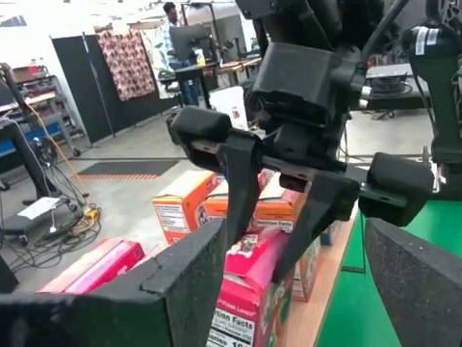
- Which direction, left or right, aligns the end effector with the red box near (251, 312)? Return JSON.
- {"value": "left"}
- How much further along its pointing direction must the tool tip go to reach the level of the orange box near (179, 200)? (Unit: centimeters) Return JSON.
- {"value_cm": 20.4}
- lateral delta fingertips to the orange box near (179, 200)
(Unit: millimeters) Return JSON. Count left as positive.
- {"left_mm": 105}
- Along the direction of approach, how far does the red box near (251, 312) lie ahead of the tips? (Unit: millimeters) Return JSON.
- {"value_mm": 44}
